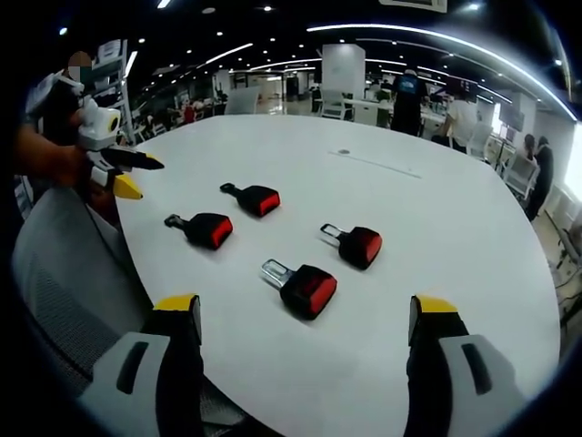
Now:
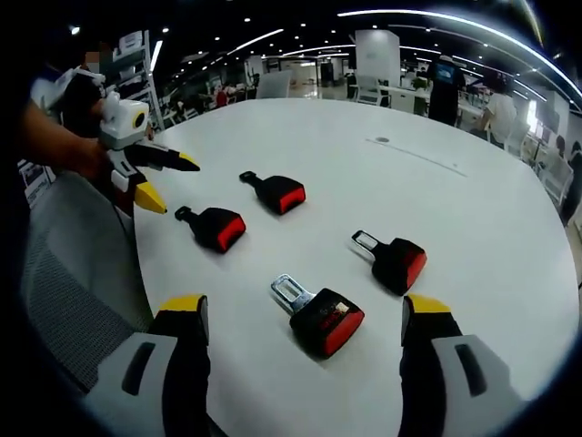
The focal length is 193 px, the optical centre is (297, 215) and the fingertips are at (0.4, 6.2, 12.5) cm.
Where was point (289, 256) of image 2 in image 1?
[271, 247]
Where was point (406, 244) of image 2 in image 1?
[364, 230]
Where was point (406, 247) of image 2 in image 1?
[364, 232]
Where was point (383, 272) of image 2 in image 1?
[347, 253]
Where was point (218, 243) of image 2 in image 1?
[212, 240]
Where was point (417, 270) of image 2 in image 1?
[375, 249]
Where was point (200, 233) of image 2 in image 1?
[192, 235]
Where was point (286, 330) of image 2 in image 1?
[276, 301]
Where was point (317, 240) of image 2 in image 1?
[293, 234]
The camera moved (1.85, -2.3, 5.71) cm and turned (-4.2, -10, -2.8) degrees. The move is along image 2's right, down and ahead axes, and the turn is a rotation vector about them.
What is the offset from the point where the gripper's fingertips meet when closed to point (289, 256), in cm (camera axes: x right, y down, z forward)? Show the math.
In image 1: (271, 247)
Lens distortion: small
Without the rotation = (271, 247) rotated by (4.2, 10, 2.8) degrees = (304, 232)
Shift in y = 232 - 256 = -24 px
Pixels from centre = 232 - 215 = 17 px
Depth = (focal length * move down - pixels from centre * move ahead) / shift = (193 * (-2.3) - 17 * 5.71) / (-24) = (-443.9 - 97.07) / (-24) = -540.97 / (-24) = 22.5 cm
Right of the camera = (x - centre x) * depth / focal length = (289 - 297) * 22.5 / 193 = -0.9 cm
Down from the camera = (y - centre y) * depth / focal length = (256 - 215) * 22.5 / 193 = 4.8 cm
Offset = (right, down, depth) - fingertips = (-0.9, 4.8, 22.5) - (0.4, 6.2, 12.5) = (-1.3, -1.4, 10.0) cm
If I closed now, would that point be between the fingertips? no
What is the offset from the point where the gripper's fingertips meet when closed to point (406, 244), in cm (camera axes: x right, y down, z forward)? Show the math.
In image 1: (364, 230)
Lens distortion: too large to triangulate
Estimated depth ≈ 18.2 cm
Right of the camera ≈ 11.6 cm
Down from the camera ≈ 3.1 cm
Offset = (right, down, depth) - fingertips = (11.6, 3.1, 18.2) - (0.4, 6.2, 12.5) = (11.2, -3.1, 5.7) cm
If I closed now, would that point be between the fingertips? no
